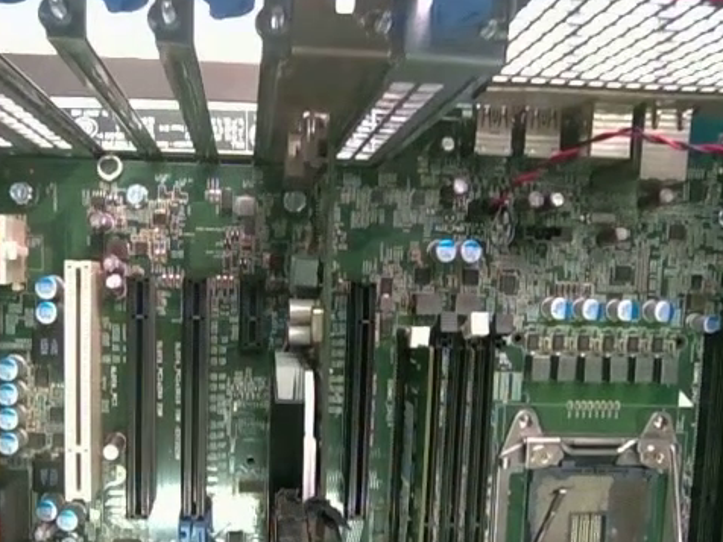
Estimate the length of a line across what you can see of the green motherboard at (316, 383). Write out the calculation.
True size ≈ 26.3 cm
Endpoints: (25, 371), (698, 399)
Apparent size = √((698 − 25)² + (399 − 371)²) = 674 px
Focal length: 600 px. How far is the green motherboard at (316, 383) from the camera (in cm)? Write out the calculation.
Depth = focal length × true size ÷ apparent size = 600 × 26.3 ÷ 674 = 23.4 cm
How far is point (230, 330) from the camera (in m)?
0.23
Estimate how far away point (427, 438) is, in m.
0.23
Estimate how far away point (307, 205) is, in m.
0.22
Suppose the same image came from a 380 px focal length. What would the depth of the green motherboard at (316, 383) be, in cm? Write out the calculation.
Depth = focal length × true size ÷ apparent size = 380 × 26.3 ÷ 674 = 14.8 cm
